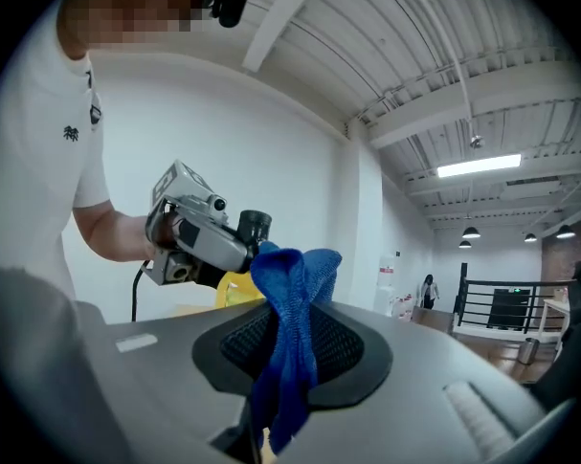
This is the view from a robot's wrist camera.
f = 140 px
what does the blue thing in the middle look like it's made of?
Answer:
soft woven fabric
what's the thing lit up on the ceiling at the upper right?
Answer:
a long rectangular light
Does the gap between the lens and the point at 238,272 exceed 0.2 m? Format: JSON
Answer:
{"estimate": false}
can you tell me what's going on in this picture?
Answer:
a person in a white t-shirt holds a gripper device over a grey table while a blue cloth is pinched in the black jaws up close, in a big white room.
